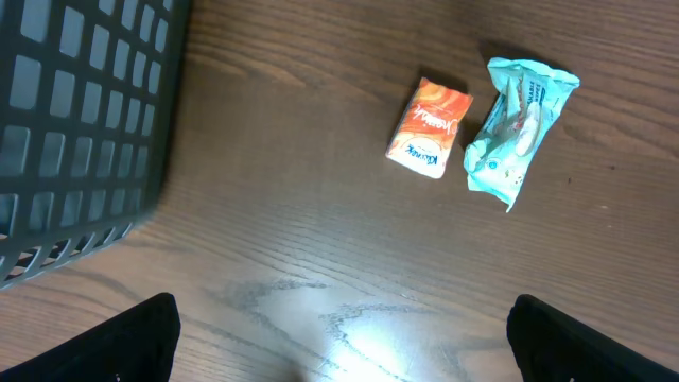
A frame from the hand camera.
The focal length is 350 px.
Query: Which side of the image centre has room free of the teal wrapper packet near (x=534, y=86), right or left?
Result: left
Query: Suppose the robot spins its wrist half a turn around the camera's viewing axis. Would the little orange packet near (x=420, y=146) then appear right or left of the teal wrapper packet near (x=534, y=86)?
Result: right
